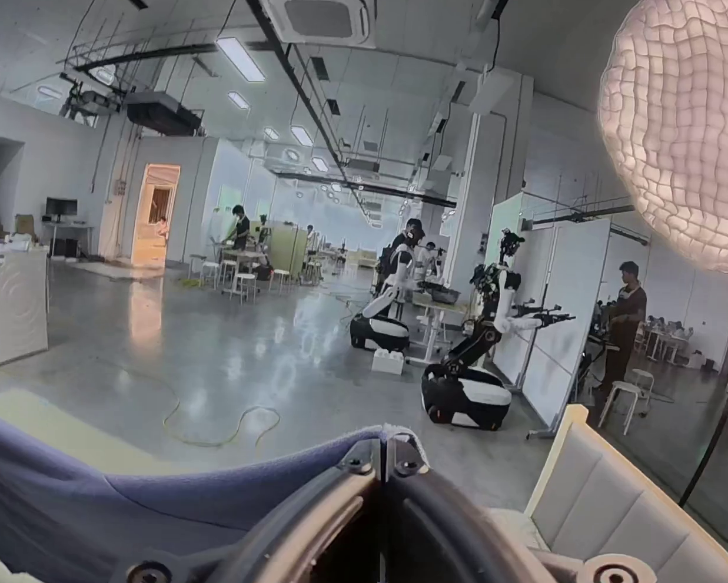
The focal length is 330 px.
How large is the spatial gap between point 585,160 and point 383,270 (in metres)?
5.096

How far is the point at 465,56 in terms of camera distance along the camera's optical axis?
12.199ft

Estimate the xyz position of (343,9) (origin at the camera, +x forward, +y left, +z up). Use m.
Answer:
(2.175, 0.215, 2.387)

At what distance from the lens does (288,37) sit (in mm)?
2722

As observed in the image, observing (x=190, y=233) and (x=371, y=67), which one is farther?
(x=190, y=233)

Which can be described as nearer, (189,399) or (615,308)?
(189,399)

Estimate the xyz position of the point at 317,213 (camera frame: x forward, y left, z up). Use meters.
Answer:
(6.840, 0.981, 1.628)

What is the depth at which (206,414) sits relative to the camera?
1.873 meters

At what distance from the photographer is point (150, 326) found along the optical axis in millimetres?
3136

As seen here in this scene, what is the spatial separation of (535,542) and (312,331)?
3642 mm

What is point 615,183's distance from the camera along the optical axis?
5.542 m

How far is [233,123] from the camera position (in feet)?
20.993

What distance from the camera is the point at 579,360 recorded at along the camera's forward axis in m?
2.050

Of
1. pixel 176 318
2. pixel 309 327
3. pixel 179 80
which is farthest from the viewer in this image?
pixel 179 80

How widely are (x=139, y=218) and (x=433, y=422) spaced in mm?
6998

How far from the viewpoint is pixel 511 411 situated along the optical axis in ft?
8.597

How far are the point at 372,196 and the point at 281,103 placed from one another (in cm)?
279.3

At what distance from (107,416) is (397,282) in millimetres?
3055

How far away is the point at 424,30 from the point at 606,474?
18.768 ft

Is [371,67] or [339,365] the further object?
[371,67]

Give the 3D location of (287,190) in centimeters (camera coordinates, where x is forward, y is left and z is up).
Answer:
(673.2, 162.3, 211.6)

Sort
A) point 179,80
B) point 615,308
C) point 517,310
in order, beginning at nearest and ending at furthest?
point 517,310 → point 615,308 → point 179,80

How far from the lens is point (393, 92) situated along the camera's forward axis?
5931 millimetres
